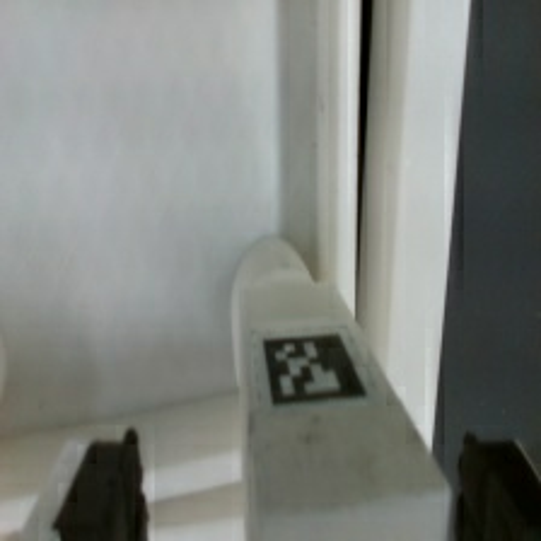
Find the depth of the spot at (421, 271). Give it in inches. 5.2
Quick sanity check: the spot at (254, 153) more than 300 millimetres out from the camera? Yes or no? no
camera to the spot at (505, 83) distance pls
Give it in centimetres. 15.8
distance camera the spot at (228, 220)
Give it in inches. 5.7
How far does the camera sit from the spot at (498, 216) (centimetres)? 16.6
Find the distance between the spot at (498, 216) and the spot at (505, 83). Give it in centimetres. 3.1
